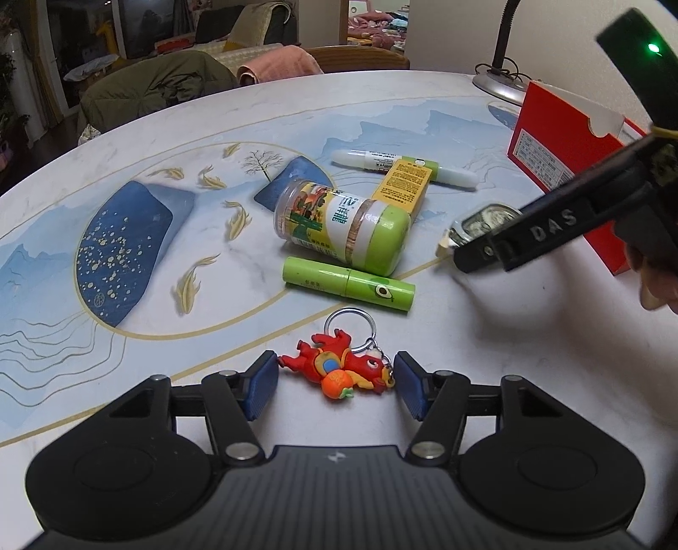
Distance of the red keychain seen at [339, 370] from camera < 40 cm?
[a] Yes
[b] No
a
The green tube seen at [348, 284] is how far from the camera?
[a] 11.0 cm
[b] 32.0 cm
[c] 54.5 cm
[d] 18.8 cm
d
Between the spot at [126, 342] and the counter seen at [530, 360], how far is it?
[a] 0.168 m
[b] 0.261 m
b
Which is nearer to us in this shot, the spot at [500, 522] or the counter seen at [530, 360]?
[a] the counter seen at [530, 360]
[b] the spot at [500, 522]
b
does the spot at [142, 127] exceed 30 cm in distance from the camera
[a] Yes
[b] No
a
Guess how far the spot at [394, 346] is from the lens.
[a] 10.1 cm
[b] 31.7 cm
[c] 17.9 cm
c
